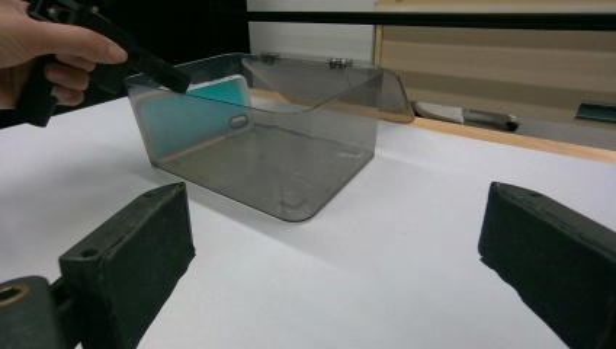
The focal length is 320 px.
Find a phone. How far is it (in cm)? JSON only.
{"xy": [193, 119], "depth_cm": 27.6}
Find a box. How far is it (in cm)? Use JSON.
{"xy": [263, 135], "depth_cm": 23.7}
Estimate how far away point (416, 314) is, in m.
0.191
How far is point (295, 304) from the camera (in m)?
0.199
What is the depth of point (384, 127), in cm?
44.4
